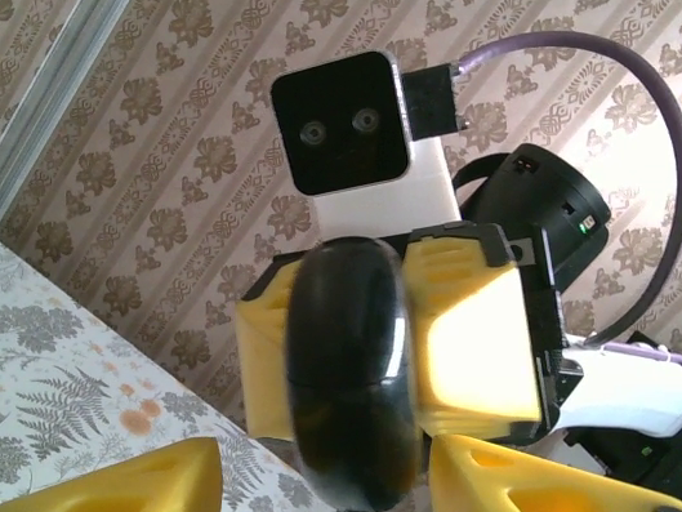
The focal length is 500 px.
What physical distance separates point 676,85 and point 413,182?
69.4 centimetres

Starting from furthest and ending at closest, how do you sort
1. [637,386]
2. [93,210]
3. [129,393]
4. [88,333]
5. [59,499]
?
[93,210] → [88,333] → [129,393] → [637,386] → [59,499]

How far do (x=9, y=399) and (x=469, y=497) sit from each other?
58.7 cm

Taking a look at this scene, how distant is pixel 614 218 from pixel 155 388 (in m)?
0.688

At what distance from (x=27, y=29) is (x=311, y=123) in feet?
2.252

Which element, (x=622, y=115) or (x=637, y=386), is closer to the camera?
(x=637, y=386)

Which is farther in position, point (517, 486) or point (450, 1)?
point (450, 1)

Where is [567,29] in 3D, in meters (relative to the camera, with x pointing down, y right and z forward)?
(-0.302, 0.302, 0.689)

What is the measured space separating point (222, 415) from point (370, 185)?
2.131 feet

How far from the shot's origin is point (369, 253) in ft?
0.285

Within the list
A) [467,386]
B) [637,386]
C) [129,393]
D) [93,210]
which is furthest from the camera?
[93,210]

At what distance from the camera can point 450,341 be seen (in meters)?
0.092

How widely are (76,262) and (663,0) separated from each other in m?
0.920

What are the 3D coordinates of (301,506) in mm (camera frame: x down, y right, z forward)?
(349, -56, 683)

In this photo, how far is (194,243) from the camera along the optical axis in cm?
77.2

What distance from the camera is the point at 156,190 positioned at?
765 millimetres

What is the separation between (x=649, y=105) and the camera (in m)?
0.696

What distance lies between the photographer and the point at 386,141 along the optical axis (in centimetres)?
16.6

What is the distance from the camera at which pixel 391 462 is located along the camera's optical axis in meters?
0.078

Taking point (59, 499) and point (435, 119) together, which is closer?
point (59, 499)

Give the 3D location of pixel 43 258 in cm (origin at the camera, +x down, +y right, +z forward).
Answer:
(0.4, -48.9, 79.9)

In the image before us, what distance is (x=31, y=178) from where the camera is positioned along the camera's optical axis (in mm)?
780

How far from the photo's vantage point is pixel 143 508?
0.214 ft
